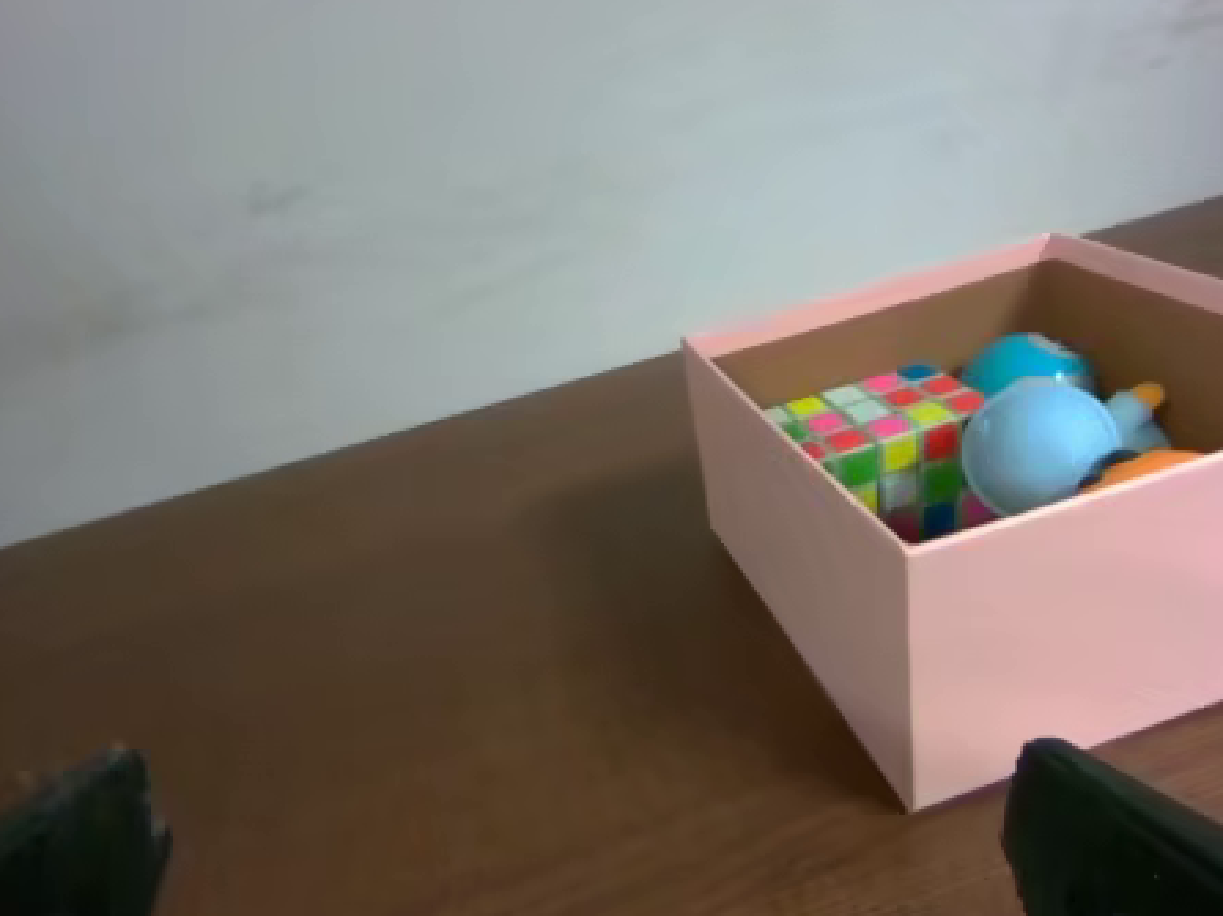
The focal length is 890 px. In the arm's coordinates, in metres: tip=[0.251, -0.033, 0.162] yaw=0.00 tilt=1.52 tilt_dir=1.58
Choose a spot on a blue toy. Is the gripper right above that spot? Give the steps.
Blue toy: pixel (1024, 355)
Spot straight below the gripper: below the image
Gap right in the image ≈ 0.173 m
Gap up in the image ≈ 0.300 m
Image right, in the arm's axes = (cos(yaw), sin(yaw)) = (cos(0.00), sin(0.00)) = (1.000, 0.000)
Image up, in the arm's axes = (-sin(yaw), cos(yaw)) = (0.000, 1.000)
Move = gap right × image right + gap up × image up = 0.173 × (1.000, 0.000) + 0.300 × (0.000, 1.000) = (0.173, 0.300) m
Target = tip + move = (0.251, -0.033) + (0.173, 0.300) = (0.424, 0.267) m
Distance to move = √(0.173² + 0.300²) = 0.346 m
Lined up (within 0.02 m)? 0.346 ≥ 0.02, so no
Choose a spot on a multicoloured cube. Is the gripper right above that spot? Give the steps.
Multicoloured cube: pixel (878, 429)
Spot straight below the gripper: below the image
Gap right in the image ≈ 0.101 m
Gap up in the image ≈ 0.271 m
Image right, in the arm's axes = (cos(yaw), sin(yaw)) = (cos(0.00), sin(0.00)) = (1.000, 0.000)
Image up, in the arm's axes = (-sin(yaw), cos(yaw)) = (0.000, 1.000)
Move = gap right × image right + gap up × image up = 0.101 × (1.000, 0.000) + 0.271 × (0.000, 1.000) = (0.101, 0.271) m
Target = tip + move = (0.251, -0.033) + (0.101, 0.271) = (0.352, 0.238) m
Distance to move = √(0.101² + 0.271²) = 0.289 m
Lined up (within 0.02 m)? 0.289 ≥ 0.02, so no
